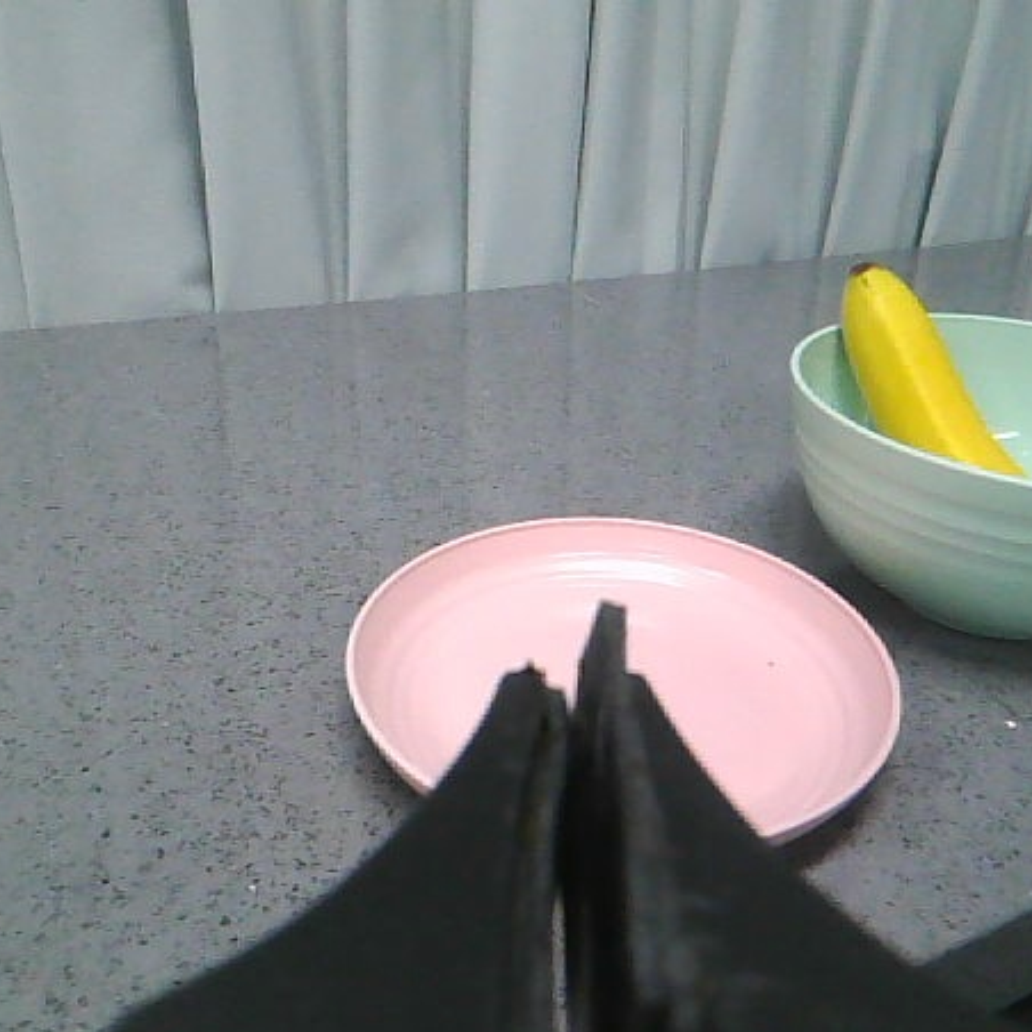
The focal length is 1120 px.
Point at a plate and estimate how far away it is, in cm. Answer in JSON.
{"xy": [763, 667], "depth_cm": 43.3}
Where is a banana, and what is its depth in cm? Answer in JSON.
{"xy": [921, 405], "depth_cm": 50.1}
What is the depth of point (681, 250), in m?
0.97
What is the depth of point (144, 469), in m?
0.56
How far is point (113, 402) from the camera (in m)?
0.64
